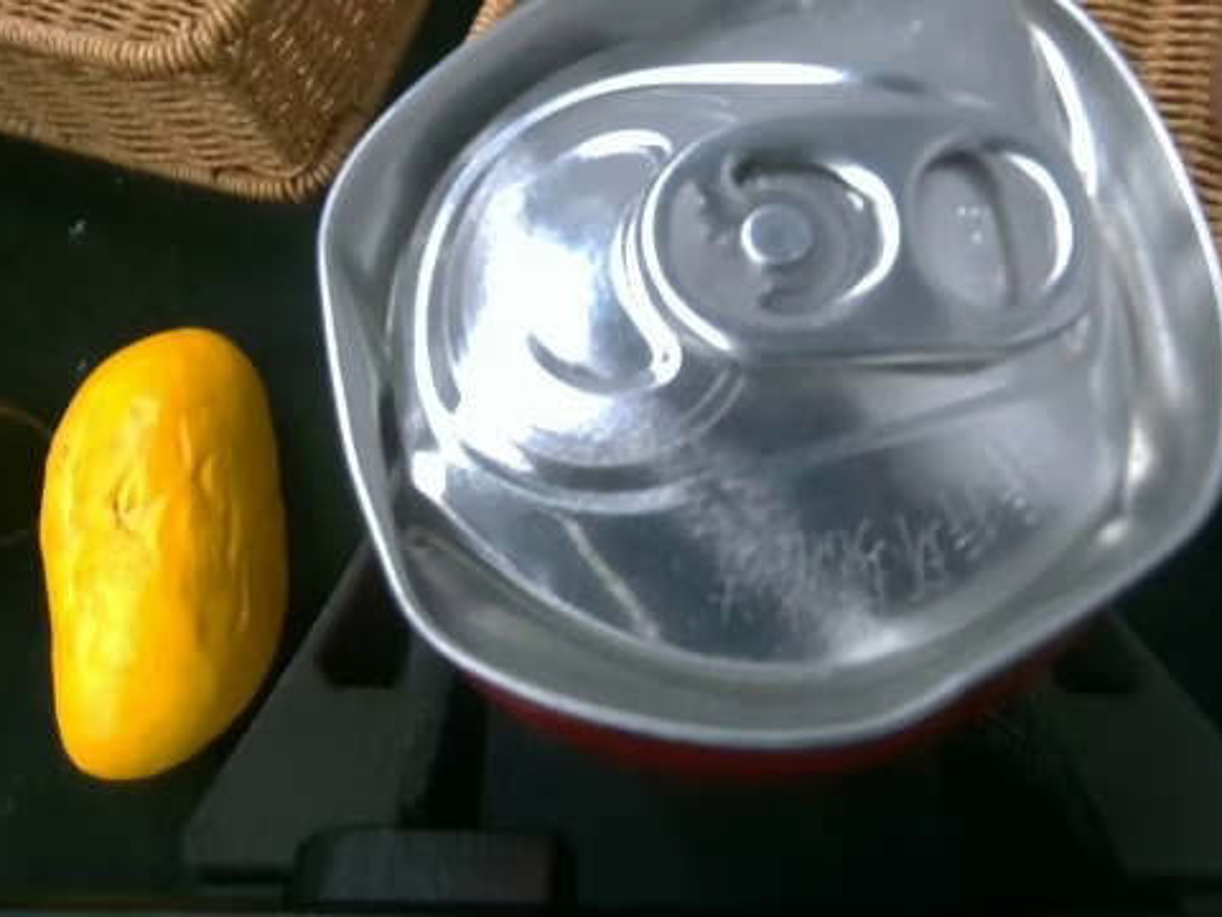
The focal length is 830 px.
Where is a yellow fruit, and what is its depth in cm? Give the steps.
Location: (161, 513)
Edges: (145, 340), (182, 759)
Size in the image = √((182 − 145)² + (759 − 340)²) = 421 px
Physical size ≈ 11.0 cm
Depth = focal length × physical size / size in the image = 830 × 11.0 / 421 = 21.7 cm
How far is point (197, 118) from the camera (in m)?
0.254
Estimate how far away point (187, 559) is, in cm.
20.3
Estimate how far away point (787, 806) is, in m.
0.201
